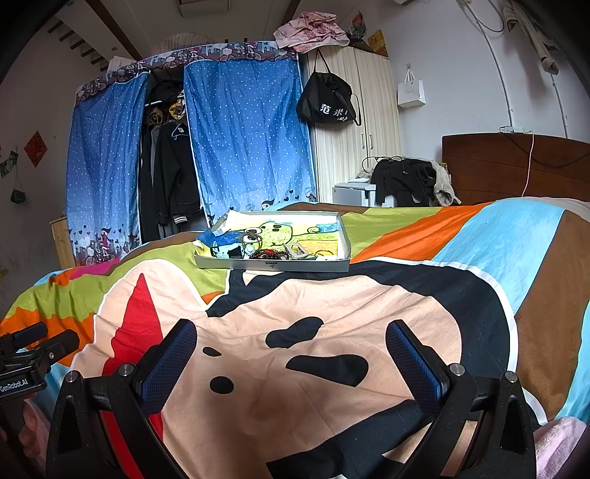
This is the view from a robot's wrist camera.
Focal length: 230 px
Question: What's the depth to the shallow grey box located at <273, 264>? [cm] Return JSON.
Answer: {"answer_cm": 47.0}

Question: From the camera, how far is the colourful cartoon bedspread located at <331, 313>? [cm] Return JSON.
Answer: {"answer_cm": 38.3}

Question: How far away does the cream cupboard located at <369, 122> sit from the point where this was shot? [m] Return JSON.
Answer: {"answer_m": 1.265}

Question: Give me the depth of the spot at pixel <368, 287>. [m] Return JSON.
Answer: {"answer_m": 0.400}

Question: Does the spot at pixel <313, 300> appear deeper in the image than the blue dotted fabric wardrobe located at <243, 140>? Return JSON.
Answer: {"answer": false}

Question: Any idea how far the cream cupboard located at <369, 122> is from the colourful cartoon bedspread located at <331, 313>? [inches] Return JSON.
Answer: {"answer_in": 55.6}

